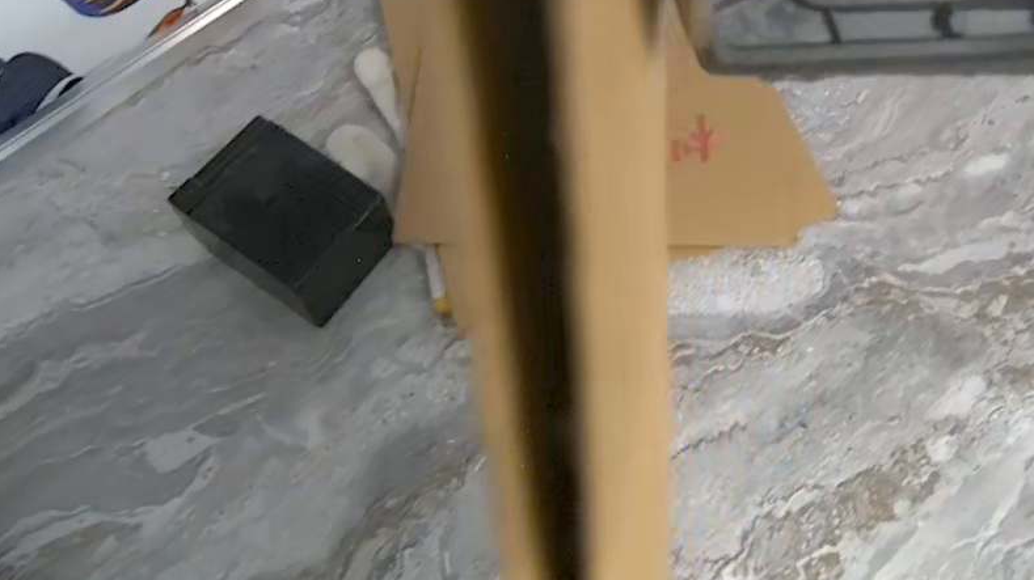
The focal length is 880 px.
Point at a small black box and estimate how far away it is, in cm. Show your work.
Location: (278, 206)
Edge pixels: (213, 160), (366, 275)
Size in the image = √((366 − 213)² + (275 − 160)²) = 191 px
True size ≈ 10.8 cm
Distance = focal length × true size / size in the image = 880 × 10.8 / 191 = 49.8 cm
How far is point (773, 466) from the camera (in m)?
0.46
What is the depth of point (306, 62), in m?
0.60
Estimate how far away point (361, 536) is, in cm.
43.4
